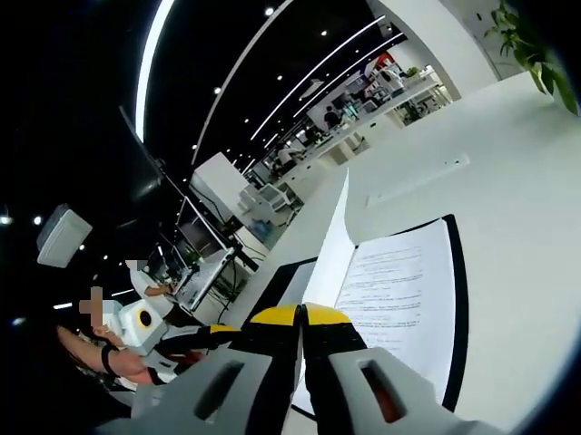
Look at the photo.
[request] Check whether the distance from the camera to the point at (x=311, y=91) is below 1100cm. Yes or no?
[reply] Yes.
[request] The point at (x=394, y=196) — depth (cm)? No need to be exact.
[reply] 41cm.
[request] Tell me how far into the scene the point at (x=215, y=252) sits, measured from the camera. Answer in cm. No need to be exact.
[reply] 69cm.
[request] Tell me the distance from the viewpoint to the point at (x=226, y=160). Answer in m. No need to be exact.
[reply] 4.77m.
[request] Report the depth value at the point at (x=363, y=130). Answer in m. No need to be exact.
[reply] 2.06m.
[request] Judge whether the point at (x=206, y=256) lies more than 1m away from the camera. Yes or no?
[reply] No.
